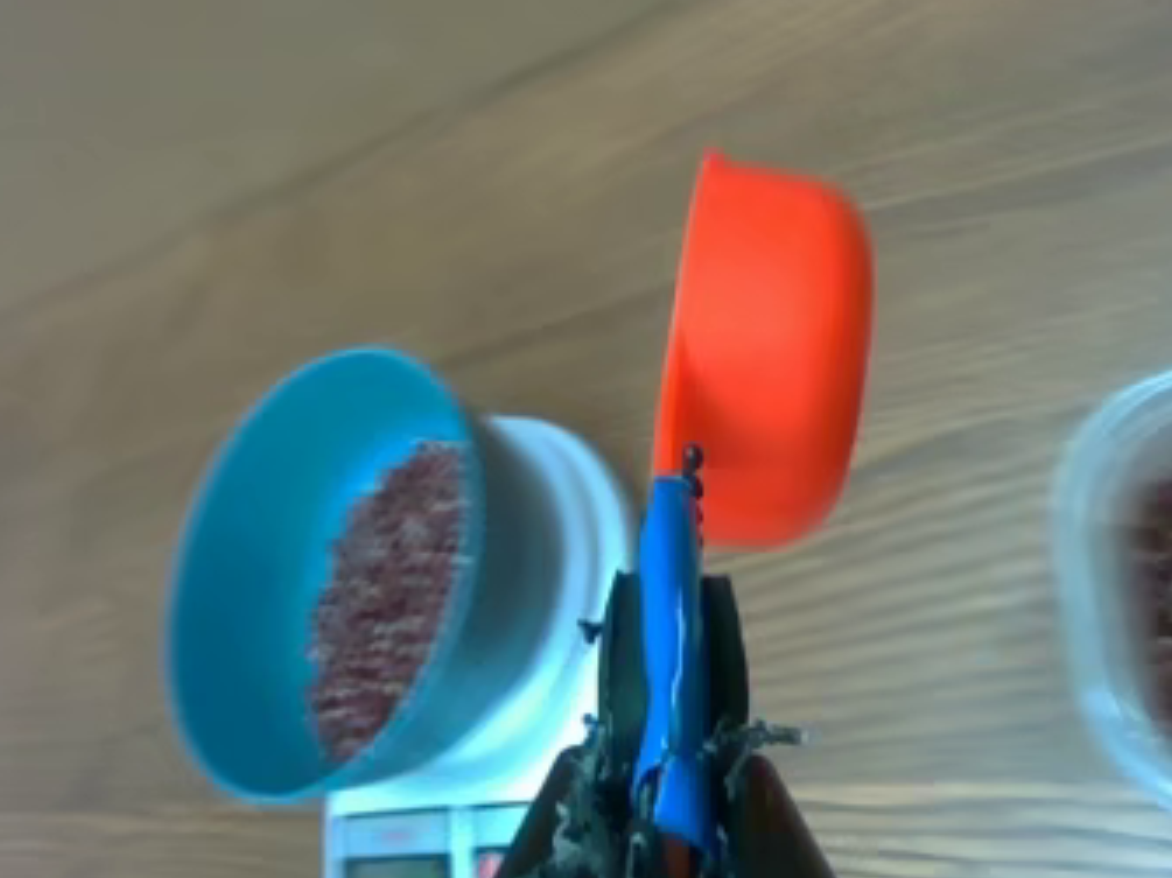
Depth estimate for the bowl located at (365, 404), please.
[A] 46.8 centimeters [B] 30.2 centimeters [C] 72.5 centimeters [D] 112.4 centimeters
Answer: [A]
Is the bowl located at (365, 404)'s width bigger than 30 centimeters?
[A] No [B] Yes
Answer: [A]
